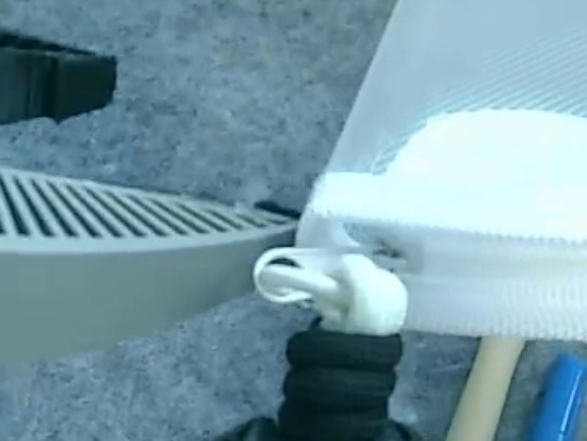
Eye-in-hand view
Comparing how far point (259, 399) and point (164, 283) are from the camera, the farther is point (259, 399).
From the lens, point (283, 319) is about 22.2 cm away.
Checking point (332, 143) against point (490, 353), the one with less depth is point (490, 353).
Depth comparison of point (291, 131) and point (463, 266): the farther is point (291, 131).
